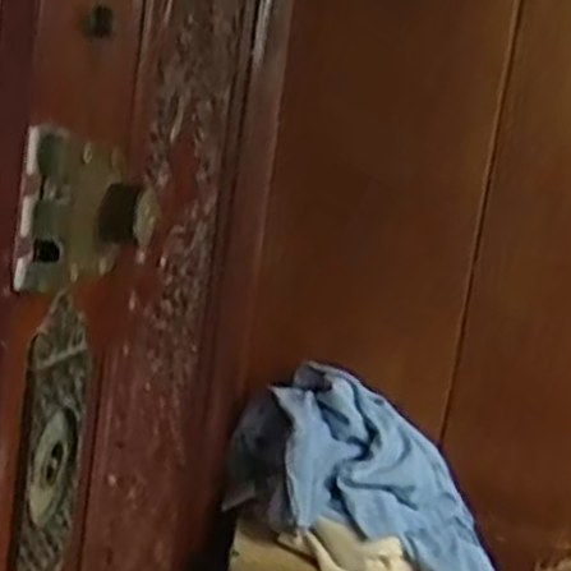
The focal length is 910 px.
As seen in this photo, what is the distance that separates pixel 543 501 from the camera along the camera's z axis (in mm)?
1451

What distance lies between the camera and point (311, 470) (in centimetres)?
103.6

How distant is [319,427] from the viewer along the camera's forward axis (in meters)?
1.073

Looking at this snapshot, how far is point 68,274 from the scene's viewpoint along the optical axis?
43.1 centimetres

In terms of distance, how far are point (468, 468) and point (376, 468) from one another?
411mm

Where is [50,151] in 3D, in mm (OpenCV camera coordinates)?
(-106, -60, 404)

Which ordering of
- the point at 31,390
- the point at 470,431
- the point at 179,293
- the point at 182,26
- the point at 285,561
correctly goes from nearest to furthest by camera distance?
the point at 31,390, the point at 182,26, the point at 179,293, the point at 285,561, the point at 470,431

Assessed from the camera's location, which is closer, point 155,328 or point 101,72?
point 101,72

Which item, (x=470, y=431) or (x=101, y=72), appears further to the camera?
(x=470, y=431)

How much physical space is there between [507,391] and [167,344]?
26.25 inches

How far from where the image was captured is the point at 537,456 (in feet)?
4.570

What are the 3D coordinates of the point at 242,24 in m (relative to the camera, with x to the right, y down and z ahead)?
(-0.044, -0.260, 0.912)

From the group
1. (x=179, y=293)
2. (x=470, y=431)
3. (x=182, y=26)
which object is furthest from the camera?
(x=470, y=431)

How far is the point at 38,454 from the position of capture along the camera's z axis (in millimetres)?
484

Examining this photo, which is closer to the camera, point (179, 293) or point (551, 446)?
point (179, 293)

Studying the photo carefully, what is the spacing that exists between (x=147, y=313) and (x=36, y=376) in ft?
0.823

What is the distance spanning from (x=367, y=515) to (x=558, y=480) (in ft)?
1.679

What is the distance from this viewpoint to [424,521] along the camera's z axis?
3.468 feet

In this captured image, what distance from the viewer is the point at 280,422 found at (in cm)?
108.2

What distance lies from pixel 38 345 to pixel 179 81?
0.310 m

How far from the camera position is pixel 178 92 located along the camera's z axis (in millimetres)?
705

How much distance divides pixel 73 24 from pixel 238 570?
2.297 feet

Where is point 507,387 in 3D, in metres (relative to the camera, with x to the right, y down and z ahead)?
(0.312, 0.144, 1.301)
